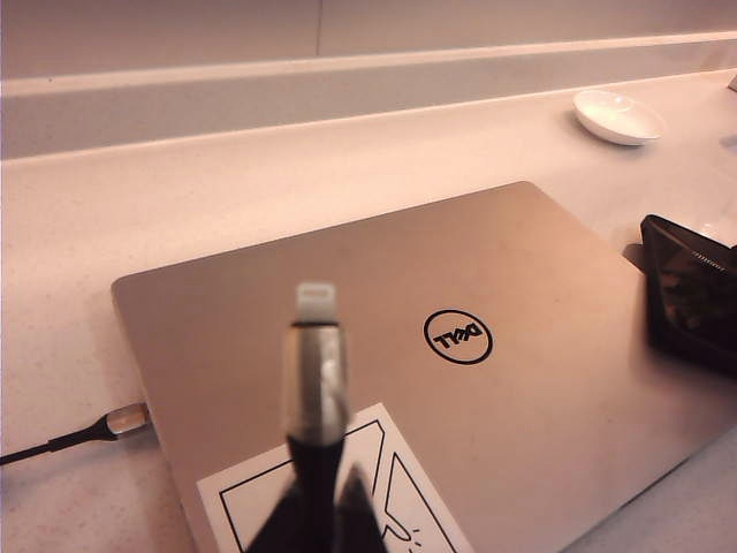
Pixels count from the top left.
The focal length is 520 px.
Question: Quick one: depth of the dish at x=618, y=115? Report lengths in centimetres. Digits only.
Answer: 59.4

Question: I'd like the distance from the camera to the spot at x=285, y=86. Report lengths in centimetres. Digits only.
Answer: 44.9

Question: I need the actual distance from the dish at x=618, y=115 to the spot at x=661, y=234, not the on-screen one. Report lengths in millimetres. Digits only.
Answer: 242

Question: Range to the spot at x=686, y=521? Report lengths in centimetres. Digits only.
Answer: 26.3

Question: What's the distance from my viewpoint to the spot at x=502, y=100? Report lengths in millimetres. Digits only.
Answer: 592

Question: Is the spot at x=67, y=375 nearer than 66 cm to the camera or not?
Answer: Yep

